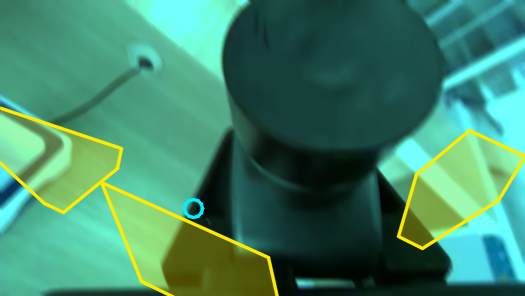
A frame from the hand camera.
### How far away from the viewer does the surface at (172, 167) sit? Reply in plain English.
43.9 centimetres or so.

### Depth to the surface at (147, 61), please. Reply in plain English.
Approximately 49.7 centimetres.

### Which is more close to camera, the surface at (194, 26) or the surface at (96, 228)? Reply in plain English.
Pretty sure it's the surface at (96, 228).

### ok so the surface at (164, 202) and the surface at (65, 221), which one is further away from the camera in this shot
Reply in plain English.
The surface at (164, 202).

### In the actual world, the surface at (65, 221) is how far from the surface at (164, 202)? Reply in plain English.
Approximately 12.3 centimetres.

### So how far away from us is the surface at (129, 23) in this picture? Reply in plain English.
Somewhere near 50.7 centimetres.

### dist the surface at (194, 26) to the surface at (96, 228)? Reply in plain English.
Looks like 35.5 centimetres.

